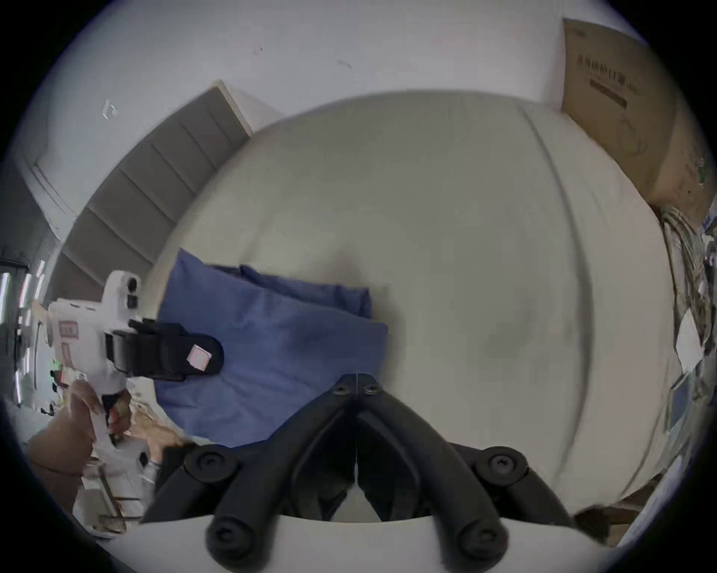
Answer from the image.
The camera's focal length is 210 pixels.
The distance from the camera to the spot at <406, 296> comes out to 8.5 inches.
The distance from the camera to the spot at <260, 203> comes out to 15.3 inches.
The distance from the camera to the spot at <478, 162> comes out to 11.3 inches.
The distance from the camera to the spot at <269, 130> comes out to 29.3 inches.
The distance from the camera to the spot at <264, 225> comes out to 13.5 inches.
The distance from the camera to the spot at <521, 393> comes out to 5.5 inches.
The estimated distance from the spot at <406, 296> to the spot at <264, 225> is 11.0 inches.
